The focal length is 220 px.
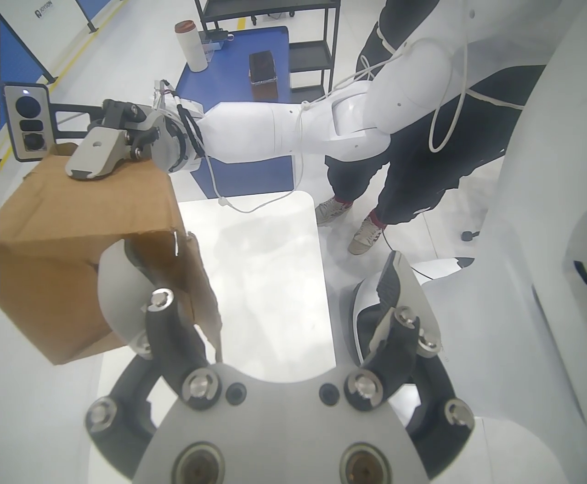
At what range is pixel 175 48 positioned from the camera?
96.26 inches

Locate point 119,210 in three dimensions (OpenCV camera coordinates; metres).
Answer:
(-0.088, -0.016, 0.105)

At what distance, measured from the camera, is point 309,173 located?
163.1cm

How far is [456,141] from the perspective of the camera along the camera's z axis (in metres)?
0.49

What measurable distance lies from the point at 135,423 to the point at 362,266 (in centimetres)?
133.6

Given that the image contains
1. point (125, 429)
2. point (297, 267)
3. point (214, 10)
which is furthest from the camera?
point (214, 10)

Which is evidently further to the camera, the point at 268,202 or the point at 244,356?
the point at 268,202

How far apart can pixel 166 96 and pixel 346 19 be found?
3599mm

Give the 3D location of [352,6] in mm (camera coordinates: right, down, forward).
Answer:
(798, -3178, 2756)

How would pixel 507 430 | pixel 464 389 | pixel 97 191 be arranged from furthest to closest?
1. pixel 507 430
2. pixel 464 389
3. pixel 97 191

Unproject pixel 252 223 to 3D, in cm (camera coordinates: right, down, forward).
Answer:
(-12.5, -5.7, 67.5)

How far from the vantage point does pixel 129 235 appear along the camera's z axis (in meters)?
0.09

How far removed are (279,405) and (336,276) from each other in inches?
50.01

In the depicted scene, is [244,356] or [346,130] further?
[244,356]

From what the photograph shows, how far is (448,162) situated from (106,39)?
15.509ft

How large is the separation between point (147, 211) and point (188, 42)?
0.97m

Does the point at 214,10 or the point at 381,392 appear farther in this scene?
the point at 214,10

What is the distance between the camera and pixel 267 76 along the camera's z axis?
0.62m

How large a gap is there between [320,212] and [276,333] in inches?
38.56

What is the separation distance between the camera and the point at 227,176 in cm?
81.4

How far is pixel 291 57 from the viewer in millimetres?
1535

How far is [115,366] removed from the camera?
0.52 meters

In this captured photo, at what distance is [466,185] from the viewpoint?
151.0 centimetres
